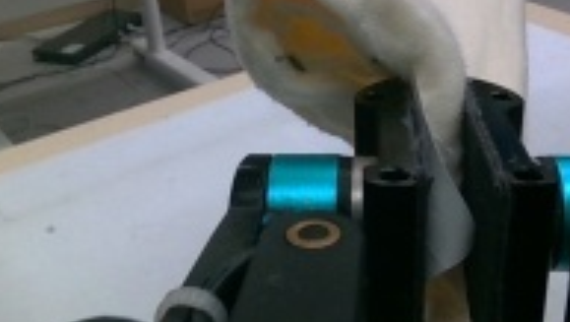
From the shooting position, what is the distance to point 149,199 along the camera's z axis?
46.2cm

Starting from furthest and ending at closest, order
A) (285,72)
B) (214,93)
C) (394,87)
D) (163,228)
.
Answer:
(214,93) → (163,228) → (285,72) → (394,87)

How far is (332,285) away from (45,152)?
1.685 feet

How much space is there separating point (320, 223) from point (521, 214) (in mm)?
25

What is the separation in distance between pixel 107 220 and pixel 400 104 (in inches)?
14.64

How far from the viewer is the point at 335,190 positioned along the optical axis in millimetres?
84

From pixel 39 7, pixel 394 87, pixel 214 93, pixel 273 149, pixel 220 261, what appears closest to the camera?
pixel 220 261

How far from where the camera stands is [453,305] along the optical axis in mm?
96

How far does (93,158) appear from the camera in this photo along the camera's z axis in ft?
1.68

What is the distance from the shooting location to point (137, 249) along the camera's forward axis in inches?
16.40

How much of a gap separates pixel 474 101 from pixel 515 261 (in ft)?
0.11

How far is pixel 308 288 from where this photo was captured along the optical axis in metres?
0.06

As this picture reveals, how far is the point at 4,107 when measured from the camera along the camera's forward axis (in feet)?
7.01

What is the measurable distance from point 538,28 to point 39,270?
53.1cm

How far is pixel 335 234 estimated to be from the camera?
7.2cm

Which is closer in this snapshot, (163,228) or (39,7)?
(163,228)

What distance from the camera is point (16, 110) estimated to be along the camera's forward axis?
6.905 feet

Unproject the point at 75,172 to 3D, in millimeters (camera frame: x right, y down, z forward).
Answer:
(-153, 7, 500)

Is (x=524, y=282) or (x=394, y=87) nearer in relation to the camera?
(x=524, y=282)

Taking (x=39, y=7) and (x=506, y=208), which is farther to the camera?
(x=39, y=7)

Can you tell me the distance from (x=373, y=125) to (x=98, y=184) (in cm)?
41.0

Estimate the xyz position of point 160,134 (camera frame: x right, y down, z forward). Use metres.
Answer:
(-0.098, -0.023, 0.537)

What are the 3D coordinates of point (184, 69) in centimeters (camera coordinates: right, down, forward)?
(-31.4, -29.6, 209.0)
